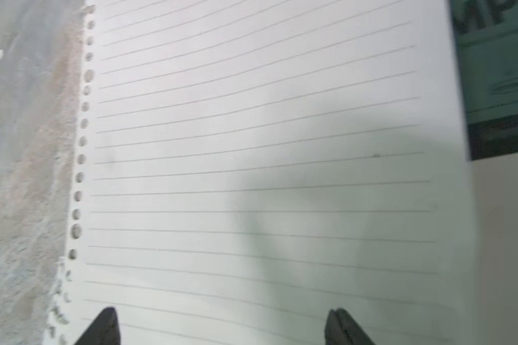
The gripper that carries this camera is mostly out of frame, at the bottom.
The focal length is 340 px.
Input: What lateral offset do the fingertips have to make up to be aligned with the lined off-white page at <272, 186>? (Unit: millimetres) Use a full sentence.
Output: Measured sideways from the fingers, the position of the lined off-white page at <272, 186> is 22 mm right.
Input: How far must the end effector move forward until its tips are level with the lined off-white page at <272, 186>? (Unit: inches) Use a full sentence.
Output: Along the gripper's pointing direction, the lined off-white page at <272, 186> lies ahead of the fingertips by 2.2 in.
